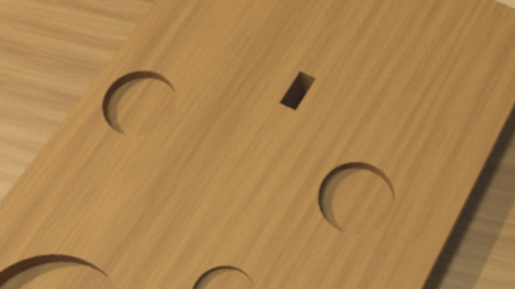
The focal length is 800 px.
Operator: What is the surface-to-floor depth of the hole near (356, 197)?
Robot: 0.6 centimetres
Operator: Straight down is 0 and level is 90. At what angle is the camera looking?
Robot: 25°
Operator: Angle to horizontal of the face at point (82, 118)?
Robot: 0°
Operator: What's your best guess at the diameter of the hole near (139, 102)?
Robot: 2.5 centimetres
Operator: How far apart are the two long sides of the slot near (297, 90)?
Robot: 0.6 centimetres
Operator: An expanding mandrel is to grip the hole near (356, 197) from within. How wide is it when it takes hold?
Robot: 2.5 centimetres
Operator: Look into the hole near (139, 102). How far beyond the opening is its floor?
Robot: 0.5 centimetres
